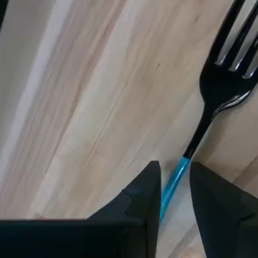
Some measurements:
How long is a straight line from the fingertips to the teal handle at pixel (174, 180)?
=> About 5 millimetres straight-line.
